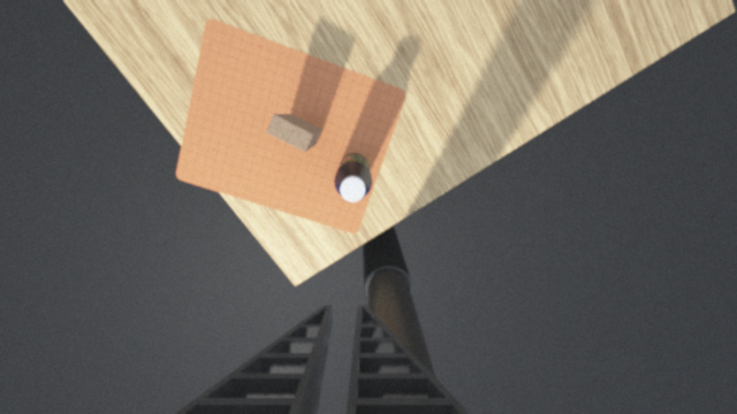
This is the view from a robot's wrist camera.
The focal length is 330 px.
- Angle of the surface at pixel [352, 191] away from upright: 90°
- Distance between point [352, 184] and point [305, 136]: 0.094 metres
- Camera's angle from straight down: 16°
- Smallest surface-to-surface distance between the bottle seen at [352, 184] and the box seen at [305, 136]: 0.049 metres
